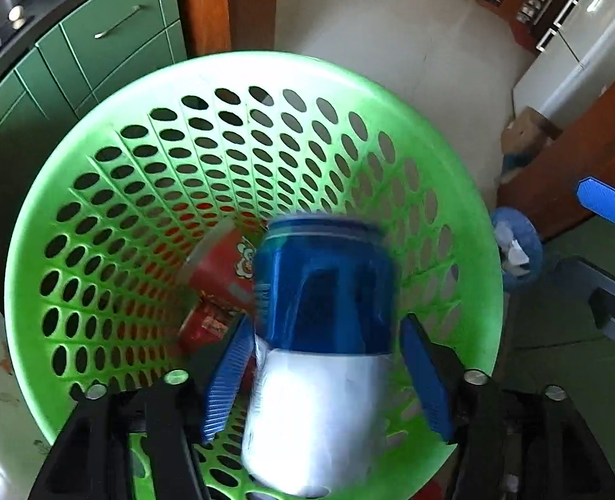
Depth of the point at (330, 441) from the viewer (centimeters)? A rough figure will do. 8 cm
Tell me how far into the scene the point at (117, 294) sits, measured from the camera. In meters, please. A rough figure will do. 0.20 m
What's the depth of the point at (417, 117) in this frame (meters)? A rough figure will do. 0.15 m
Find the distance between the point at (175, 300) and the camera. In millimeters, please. 300 mm
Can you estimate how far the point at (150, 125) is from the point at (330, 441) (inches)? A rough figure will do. 8 in
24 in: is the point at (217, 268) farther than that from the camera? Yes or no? No
